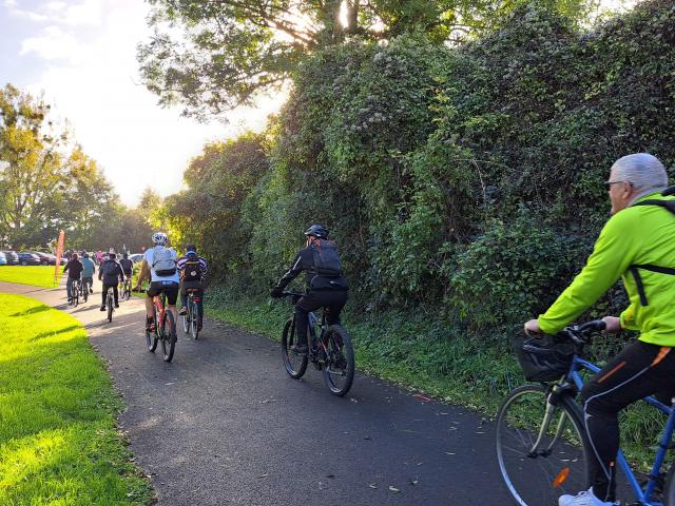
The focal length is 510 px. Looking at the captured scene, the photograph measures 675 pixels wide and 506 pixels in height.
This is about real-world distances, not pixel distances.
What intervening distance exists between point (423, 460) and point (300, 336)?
9.70 feet

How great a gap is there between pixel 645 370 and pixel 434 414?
321 cm

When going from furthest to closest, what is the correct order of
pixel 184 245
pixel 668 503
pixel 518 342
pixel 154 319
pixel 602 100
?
pixel 184 245 → pixel 154 319 → pixel 602 100 → pixel 518 342 → pixel 668 503

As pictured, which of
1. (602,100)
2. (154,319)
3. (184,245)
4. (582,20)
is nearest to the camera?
(602,100)

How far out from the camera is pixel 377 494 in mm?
3695

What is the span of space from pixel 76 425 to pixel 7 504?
1723mm

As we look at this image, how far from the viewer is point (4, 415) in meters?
5.50

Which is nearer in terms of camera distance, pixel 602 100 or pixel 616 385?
pixel 616 385

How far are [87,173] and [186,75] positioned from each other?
1747 inches

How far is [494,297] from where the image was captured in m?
6.89

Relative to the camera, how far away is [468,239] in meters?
8.20

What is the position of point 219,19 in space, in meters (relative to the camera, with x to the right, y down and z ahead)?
(-4.20, -8.34, 18.16)

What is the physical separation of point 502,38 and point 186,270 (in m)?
8.07

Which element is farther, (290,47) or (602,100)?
(290,47)

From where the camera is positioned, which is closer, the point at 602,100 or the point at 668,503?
the point at 668,503

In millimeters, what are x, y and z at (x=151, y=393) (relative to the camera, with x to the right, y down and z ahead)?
(-2431, 1839, 6641)

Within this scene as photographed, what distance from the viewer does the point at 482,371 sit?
21.7 feet

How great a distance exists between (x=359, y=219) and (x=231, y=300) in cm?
795

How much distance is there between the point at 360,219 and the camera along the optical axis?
10.9 m

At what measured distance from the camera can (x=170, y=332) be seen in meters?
8.54

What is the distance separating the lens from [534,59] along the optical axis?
361 inches

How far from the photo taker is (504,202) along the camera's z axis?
26.1 ft

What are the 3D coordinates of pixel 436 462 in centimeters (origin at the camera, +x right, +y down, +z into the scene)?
(82, 175, 425)
